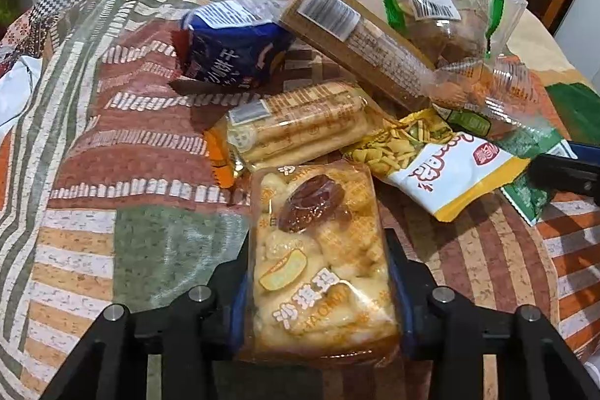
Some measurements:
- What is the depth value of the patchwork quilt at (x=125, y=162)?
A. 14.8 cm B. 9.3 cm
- A. 14.8 cm
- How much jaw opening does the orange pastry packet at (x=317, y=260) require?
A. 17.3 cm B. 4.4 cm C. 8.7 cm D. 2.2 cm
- B. 4.4 cm
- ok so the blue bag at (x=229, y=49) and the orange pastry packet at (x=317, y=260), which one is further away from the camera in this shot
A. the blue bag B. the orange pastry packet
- A. the blue bag
